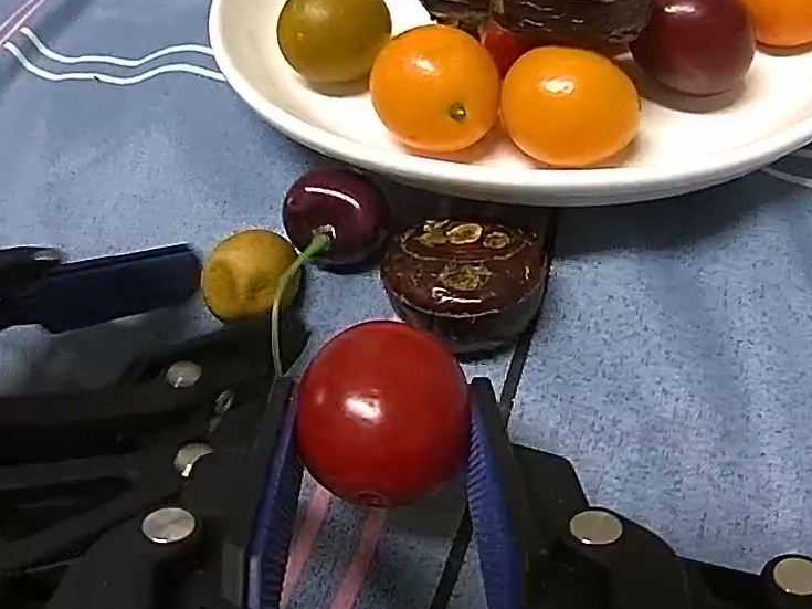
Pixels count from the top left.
Scrolling through this picture from its lower end, which of the red cherry tomato at (x=380, y=428) or the small yellow-green fruit at (x=245, y=273) do you come across first?

the red cherry tomato

Going sideways from the right border of the picture to the small yellow-green fruit at (x=245, y=273), would the path cross the dark brown round fruit at (x=467, y=283)'s horizontal position?

yes

A robot must accept the correct claim about distance to the camera. Which does it accept: the dark brown round fruit at (x=467, y=283) is nearer or the red cherry tomato at (x=380, y=428) is nearer?

the red cherry tomato is nearer

Would the small yellow-green fruit at (x=245, y=273) survive a crop that discards the right half of the image?

yes

